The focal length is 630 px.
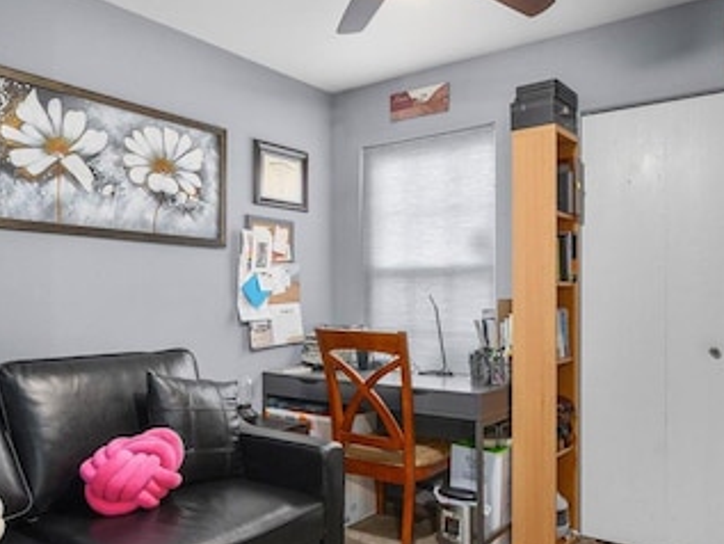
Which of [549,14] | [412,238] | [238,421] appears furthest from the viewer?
[412,238]

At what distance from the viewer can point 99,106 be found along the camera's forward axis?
9.32 feet

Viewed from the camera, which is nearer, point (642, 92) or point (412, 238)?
point (642, 92)

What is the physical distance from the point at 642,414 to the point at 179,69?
2.80 meters

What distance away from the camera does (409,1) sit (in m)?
2.89

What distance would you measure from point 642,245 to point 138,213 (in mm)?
2367

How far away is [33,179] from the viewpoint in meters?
2.62

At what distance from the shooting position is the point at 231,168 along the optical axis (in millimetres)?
3456

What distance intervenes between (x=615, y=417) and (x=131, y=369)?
2217 millimetres

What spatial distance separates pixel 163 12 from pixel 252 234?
1.16 metres

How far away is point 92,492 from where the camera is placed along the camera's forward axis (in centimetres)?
205

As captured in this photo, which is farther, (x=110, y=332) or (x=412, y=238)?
(x=412, y=238)

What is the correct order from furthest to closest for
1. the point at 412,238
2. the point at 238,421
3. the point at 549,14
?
1. the point at 412,238
2. the point at 549,14
3. the point at 238,421

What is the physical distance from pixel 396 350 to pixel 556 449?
92 centimetres

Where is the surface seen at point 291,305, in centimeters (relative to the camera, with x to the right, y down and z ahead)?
(-42, 20, 378)

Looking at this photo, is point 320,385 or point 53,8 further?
point 320,385

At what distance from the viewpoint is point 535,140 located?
2.94 m

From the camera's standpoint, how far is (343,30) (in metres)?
2.44

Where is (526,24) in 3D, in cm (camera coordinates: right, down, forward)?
(81, -120, 312)

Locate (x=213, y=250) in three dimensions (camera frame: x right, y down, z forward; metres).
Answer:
(-0.77, -0.11, 3.34)

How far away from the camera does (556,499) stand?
284cm

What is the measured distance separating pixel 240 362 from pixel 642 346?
2.05 metres

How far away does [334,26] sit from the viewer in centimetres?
313
